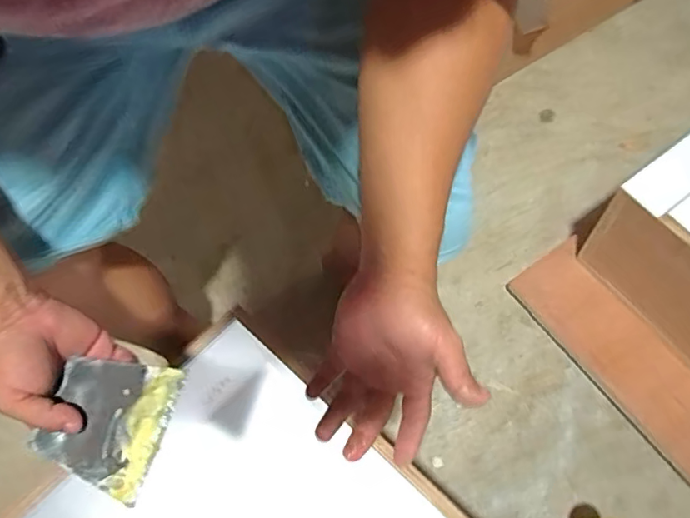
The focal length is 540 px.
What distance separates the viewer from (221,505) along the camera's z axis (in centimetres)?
87.9

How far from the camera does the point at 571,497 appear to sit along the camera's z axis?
0.821 meters

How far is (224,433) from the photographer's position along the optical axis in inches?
35.98

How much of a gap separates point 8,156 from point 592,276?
0.879m

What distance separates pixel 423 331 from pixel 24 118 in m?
0.370

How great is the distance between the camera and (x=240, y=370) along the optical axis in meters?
0.895

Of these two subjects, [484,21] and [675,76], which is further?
[675,76]

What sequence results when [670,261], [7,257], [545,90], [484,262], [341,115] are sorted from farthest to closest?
[545,90] > [484,262] > [670,261] > [341,115] > [7,257]

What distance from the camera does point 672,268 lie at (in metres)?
0.797

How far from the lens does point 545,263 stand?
3.298 ft

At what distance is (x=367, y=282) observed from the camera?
1.316ft

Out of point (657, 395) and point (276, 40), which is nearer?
point (276, 40)

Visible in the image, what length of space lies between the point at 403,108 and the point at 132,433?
0.322 metres

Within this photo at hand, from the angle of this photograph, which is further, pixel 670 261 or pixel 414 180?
pixel 670 261

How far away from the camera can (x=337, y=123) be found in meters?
0.520

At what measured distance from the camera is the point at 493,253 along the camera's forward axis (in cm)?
104.5

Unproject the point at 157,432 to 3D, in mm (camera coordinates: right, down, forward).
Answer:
(-148, 140, 431)

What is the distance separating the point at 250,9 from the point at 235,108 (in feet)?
2.648

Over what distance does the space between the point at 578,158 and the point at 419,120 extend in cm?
90.7

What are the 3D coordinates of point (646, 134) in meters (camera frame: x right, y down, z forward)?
(0.648, -0.265, 1.146)

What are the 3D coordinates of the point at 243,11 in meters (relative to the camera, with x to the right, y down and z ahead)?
(-0.083, -0.205, 0.478)

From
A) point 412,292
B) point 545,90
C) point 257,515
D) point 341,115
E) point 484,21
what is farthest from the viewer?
point 545,90

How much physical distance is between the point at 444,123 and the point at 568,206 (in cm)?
83.7
